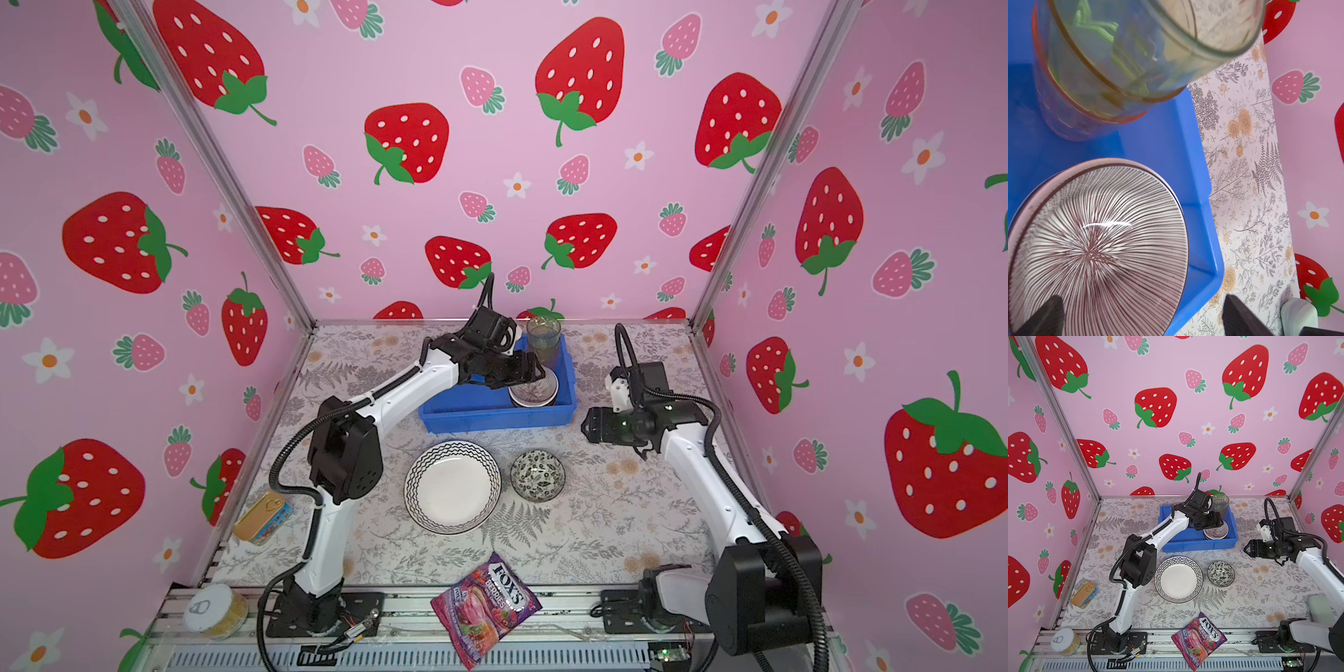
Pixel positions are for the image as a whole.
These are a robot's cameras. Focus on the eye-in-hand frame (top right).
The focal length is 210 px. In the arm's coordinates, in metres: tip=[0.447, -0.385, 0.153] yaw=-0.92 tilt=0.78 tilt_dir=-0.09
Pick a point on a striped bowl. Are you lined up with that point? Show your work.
Striped bowl: at (1098, 249)
Spot straight below the gripper: (1089, 268)
Offset right in the image ≈ 0.006 m
Offset up in the image ≈ 0.012 m
Image right, in the arm's axes = (cos(yaw), sin(yaw)) = (cos(-0.92), sin(-0.92)) = (0.606, -0.796)
Image up, in the arm's axes = (-sin(yaw), cos(yaw)) = (0.796, 0.606)
Move = offset right * image right + offset up * image up = 0.006 * (0.606, -0.796) + 0.012 * (0.796, 0.606) = (0.013, 0.002) m
Target = tip + move = (0.447, -0.385) + (0.013, 0.002) = (0.460, -0.383) m
Distance to move = sqrt(0.013^2 + 0.002^2) = 0.013 m
Lined up (within 0.02 m)? 0.013 < 0.02, so yes
